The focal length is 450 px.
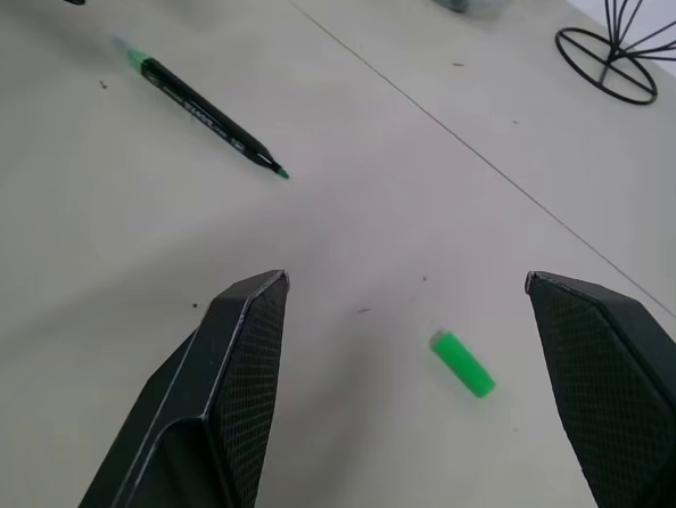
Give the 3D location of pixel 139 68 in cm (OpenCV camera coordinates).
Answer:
(-11.1, -10.4, 25.2)

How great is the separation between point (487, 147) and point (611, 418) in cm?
31.7

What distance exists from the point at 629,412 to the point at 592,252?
29.7cm

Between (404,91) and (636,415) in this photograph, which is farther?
(404,91)

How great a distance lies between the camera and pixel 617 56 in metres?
0.560

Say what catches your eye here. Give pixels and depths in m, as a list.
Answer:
- cap (462, 365): 0.218 m

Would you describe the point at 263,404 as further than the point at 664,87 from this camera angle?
No

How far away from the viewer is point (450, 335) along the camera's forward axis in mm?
227

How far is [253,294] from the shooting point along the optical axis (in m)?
0.078

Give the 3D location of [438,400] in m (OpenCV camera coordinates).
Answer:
(0.047, 0.068, 0.207)

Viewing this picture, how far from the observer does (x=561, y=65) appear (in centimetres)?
50.6

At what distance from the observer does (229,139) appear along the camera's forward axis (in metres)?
0.253

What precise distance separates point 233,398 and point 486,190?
293 millimetres

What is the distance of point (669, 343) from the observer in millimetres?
65

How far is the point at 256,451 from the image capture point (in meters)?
0.073

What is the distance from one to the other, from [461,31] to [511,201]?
0.240m

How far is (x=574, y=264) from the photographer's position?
306 millimetres

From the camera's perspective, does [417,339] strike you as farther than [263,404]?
Yes
